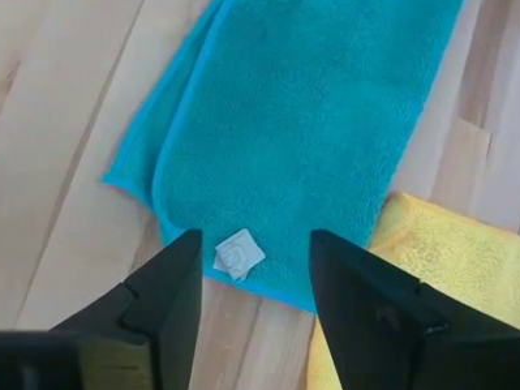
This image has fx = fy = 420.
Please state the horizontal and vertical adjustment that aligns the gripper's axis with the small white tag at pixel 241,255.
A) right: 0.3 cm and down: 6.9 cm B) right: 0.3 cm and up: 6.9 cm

A

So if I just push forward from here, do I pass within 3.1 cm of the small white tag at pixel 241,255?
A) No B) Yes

A

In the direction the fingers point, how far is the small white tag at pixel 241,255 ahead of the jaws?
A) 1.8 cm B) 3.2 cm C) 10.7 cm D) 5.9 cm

C

